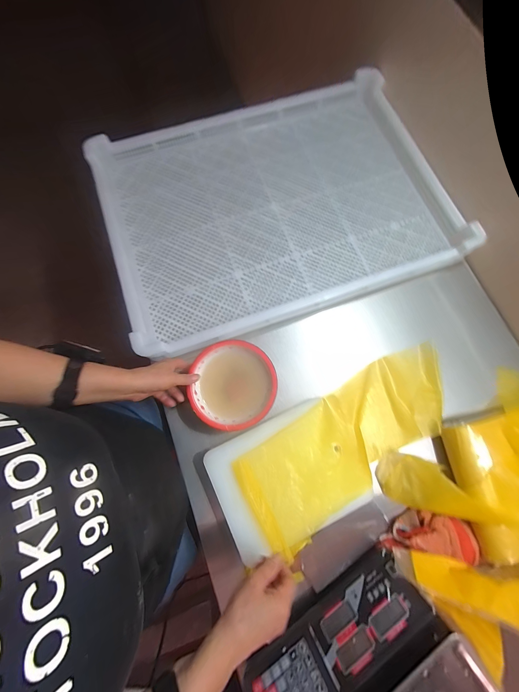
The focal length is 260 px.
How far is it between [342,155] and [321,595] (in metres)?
0.99

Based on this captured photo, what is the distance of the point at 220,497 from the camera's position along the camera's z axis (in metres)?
0.46

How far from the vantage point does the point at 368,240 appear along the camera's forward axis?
62.7cm

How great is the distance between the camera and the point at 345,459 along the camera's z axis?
0.47m

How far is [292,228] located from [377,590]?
734 mm

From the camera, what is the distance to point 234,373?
1.719ft

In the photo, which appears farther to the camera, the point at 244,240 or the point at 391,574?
the point at 244,240

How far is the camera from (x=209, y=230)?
636 millimetres

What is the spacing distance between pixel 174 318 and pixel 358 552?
0.59 metres

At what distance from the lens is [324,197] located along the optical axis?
646 millimetres

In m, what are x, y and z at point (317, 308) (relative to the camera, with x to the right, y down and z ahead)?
(0.131, -0.085, 0.574)

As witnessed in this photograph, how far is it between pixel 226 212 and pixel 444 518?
2.612 ft

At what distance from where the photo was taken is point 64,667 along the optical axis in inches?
5.88

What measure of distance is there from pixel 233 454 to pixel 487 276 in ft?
3.12

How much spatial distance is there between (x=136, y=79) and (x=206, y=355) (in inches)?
25.89

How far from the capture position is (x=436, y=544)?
0.44 meters

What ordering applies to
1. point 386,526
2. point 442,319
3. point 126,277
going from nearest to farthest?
point 386,526 → point 126,277 → point 442,319

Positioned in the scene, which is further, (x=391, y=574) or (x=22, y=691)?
(x=391, y=574)

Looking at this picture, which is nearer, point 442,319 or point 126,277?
point 126,277

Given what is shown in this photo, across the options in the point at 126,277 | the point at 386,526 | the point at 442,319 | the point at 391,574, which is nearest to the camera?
the point at 391,574

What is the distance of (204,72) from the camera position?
639 mm

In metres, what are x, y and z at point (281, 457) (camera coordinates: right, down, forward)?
(0.042, 0.211, 0.484)

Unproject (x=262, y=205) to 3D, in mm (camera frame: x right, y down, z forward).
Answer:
(8, -351, 638)
